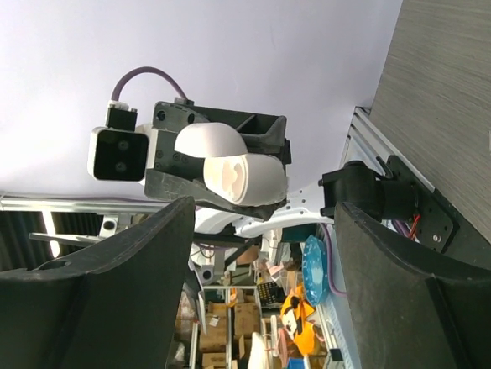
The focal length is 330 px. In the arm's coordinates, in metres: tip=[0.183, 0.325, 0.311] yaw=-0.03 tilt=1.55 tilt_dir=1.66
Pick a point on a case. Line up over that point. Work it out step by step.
Case: pixel (250, 179)
Where the gripper would land: (263, 206)
Gap right in the picture ≈ 0.013 m (measured parallel to the ground, though from here the point appears left of the landing spot)
Gap up in the picture ≈ 0.006 m
Picture right, in the arm's axes = (cos(yaw), sin(yaw)) = (cos(-0.03), sin(-0.03)) = (1.000, -0.030)
Picture up, in the arm's axes = (-sin(yaw), cos(yaw)) = (0.030, 1.000)
Move = gap right × picture right + gap up × picture up = 0.013 × (1.000, -0.030) + 0.006 × (0.030, 1.000) = (0.013, 0.006) m
Goal = tip + move = (0.183, 0.325) + (0.013, 0.006) = (0.196, 0.331) m
Distance to move = √(0.013² + 0.006²) = 0.014 m
Lined up before the move (within 0.02 m)? 0.014 < 0.02, so yes
